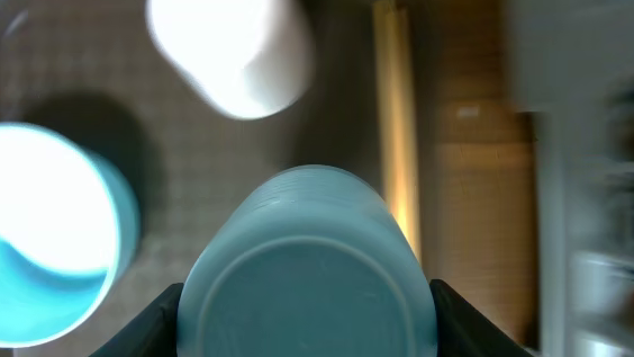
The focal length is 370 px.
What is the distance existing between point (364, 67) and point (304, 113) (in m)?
0.049

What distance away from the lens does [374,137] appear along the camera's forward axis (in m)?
0.235

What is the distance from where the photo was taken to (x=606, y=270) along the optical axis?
218 mm

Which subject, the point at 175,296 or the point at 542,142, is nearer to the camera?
the point at 175,296

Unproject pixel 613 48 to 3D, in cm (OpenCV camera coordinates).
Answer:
(17.9, -7.8, 22.0)

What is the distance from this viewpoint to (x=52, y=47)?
23.8 cm

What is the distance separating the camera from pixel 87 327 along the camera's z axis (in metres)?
0.242

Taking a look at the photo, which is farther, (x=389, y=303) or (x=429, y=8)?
(x=429, y=8)

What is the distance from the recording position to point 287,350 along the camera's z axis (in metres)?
0.076

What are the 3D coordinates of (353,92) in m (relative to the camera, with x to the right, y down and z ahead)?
(0.023, -0.055, 0.235)

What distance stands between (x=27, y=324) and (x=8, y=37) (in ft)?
0.606

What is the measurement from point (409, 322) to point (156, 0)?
0.156m

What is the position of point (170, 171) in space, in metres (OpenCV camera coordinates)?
(-0.097, -0.004, 0.239)

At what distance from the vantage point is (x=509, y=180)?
0.235 meters

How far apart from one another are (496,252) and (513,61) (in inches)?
4.85

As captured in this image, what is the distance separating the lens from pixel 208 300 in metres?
0.075

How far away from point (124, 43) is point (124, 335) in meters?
0.226

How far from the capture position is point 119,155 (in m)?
0.239

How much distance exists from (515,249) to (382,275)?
20.1 centimetres

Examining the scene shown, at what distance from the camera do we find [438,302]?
3.20 inches

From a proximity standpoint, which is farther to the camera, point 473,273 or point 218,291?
point 473,273
